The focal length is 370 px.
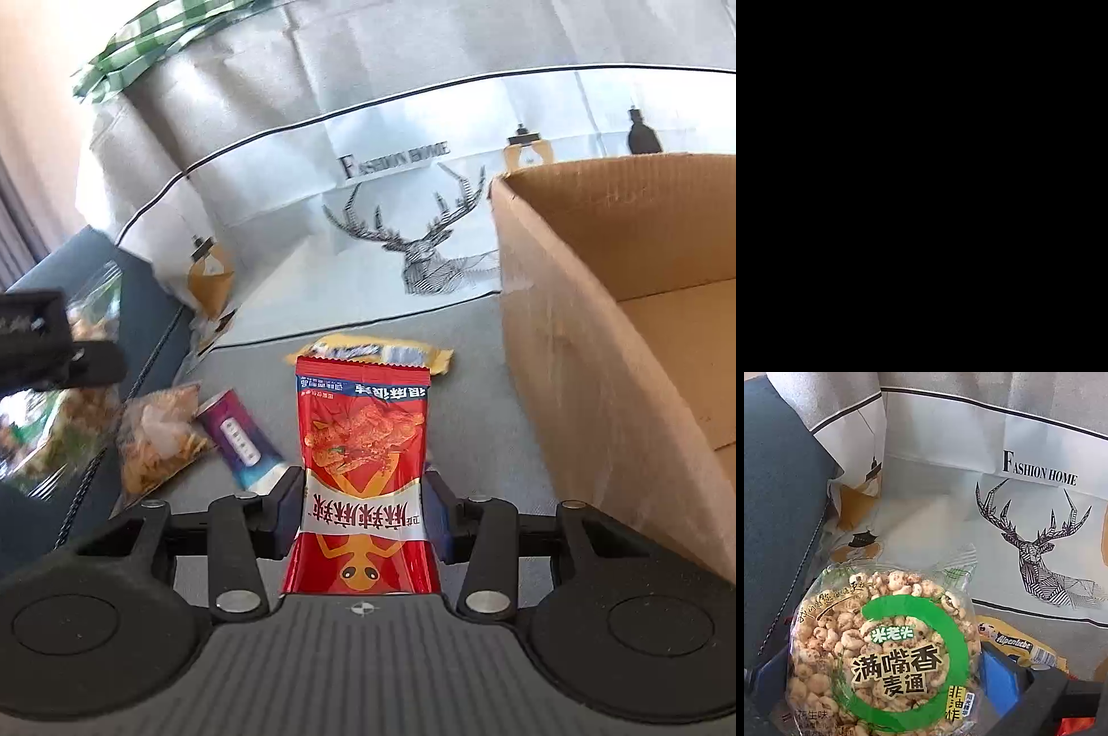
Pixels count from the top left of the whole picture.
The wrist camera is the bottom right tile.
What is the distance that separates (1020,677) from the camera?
103 mm

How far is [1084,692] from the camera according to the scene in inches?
3.40

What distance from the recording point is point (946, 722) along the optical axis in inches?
4.89

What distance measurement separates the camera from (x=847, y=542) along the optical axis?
0.433m

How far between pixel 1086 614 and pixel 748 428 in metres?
0.403

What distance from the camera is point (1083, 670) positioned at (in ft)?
1.097

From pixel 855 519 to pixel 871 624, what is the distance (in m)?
0.332

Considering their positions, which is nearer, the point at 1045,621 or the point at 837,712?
the point at 837,712

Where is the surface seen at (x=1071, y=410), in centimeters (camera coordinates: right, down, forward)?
(20.8, -19.9, 45.7)

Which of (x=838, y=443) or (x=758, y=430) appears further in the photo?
(x=838, y=443)

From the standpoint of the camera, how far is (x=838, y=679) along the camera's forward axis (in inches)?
4.79

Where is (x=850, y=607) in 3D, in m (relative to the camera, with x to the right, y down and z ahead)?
(-0.029, 0.020, 0.137)

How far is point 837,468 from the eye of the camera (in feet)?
1.207

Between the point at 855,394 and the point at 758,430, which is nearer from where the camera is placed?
the point at 758,430

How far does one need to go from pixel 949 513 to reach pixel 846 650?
1.220 ft

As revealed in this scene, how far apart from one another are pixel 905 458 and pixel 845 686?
0.375 meters

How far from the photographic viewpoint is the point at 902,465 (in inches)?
18.05
